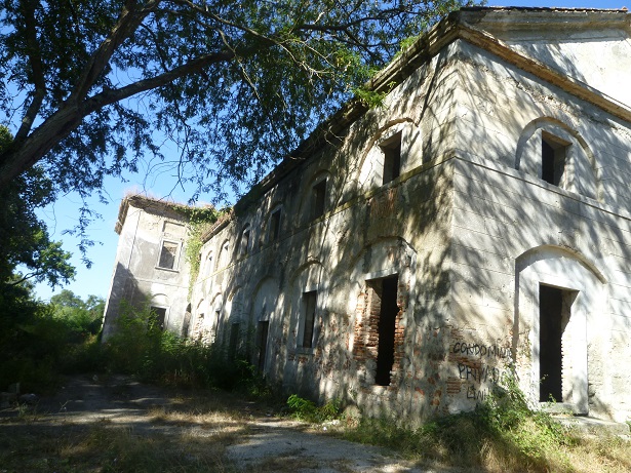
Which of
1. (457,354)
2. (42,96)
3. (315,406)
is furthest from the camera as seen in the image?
(315,406)

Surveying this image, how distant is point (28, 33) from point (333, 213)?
265 inches

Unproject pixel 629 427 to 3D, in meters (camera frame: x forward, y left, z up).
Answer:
(7.88, -5.23, -3.18)

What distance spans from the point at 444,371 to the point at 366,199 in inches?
160

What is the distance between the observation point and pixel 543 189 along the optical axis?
8312 mm

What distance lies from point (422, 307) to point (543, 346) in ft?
15.7

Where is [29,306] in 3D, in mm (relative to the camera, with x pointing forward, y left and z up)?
(15773, 9545, -2326)

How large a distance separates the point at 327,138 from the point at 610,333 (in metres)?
7.45

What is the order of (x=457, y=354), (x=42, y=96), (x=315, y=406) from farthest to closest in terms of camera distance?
(x=315, y=406)
(x=42, y=96)
(x=457, y=354)

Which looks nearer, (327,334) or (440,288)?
(440,288)

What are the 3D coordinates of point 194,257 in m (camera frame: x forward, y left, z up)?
(25.31, 6.48, -1.10)

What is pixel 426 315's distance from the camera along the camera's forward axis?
7.35 metres

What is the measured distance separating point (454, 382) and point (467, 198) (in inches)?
110

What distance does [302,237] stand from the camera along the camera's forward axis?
41.2 ft

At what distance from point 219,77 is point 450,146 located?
5438 millimetres

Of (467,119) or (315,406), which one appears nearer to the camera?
(467,119)

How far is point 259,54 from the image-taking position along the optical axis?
30.8 feet

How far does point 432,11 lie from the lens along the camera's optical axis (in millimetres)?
10367

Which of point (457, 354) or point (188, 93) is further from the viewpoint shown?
point (188, 93)

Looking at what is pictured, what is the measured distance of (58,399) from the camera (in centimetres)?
1000

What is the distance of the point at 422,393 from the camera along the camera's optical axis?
7062 mm

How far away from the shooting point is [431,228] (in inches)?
302

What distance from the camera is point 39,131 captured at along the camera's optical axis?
7109mm
